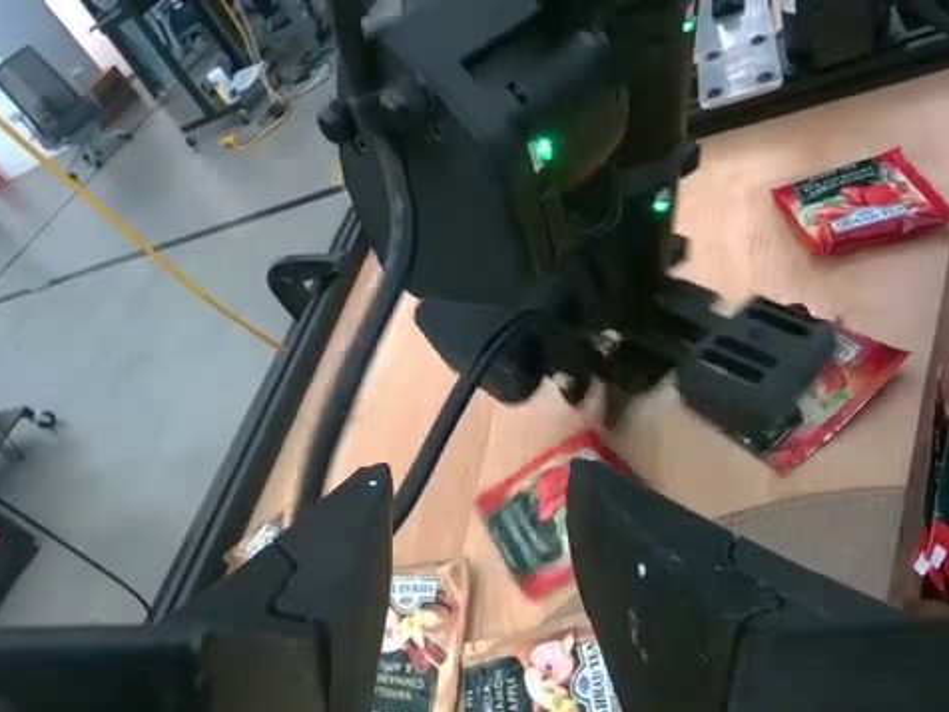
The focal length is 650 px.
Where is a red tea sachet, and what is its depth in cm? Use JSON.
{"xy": [868, 361], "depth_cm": 28.0}
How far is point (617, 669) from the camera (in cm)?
8.6
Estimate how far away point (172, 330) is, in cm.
270.7
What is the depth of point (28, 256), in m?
4.608
